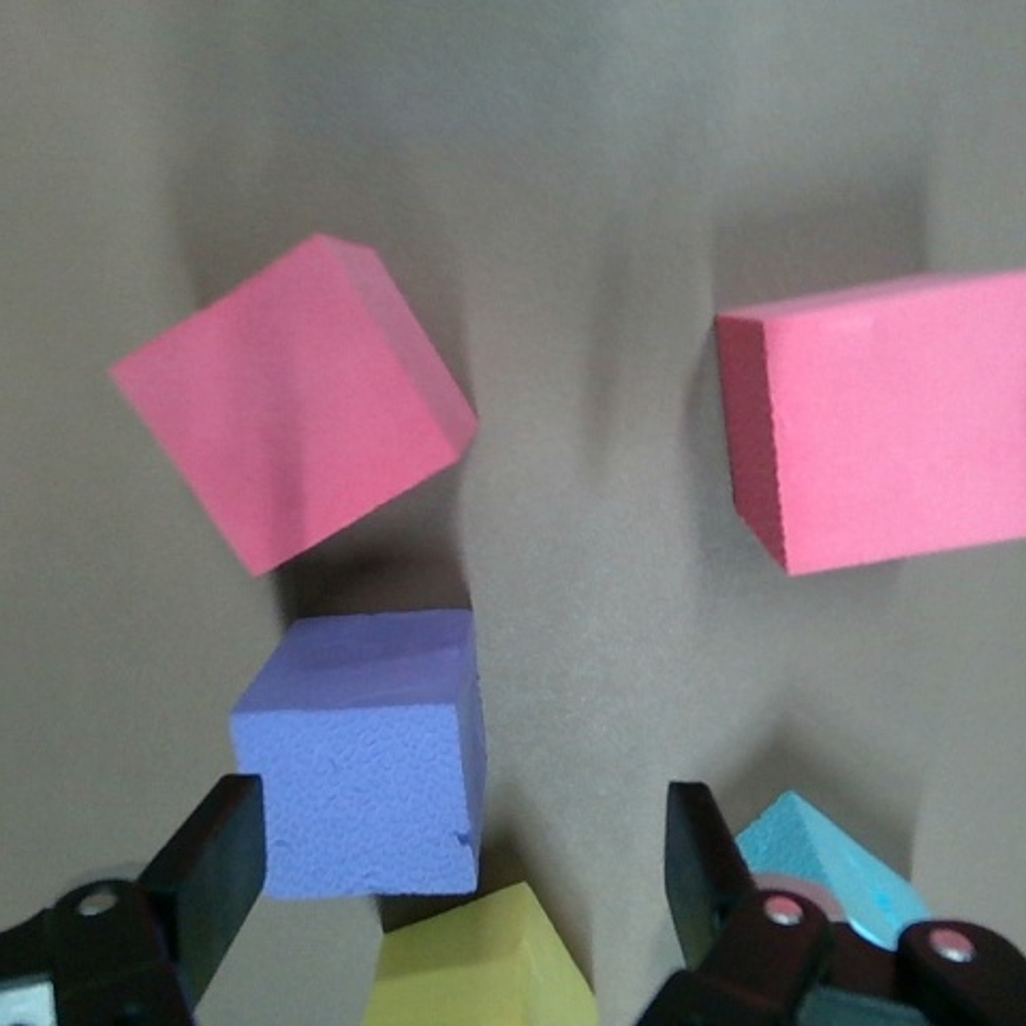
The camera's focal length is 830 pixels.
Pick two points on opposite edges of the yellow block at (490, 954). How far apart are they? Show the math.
Physical span: about 6.6 cm
Endpoints: (381, 954), (567, 954)
Span in pixels = 567 - 381 = 186 px
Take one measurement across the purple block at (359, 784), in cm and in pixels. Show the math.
Physical span: about 8.0 cm
Endpoints: (353, 617), (364, 895)
Span in pixels = sqrt((364 - 353)^2 + (895 - 617)^2) = 278 px
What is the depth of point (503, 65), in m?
0.222
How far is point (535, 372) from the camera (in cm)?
24.5
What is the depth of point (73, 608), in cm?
27.1
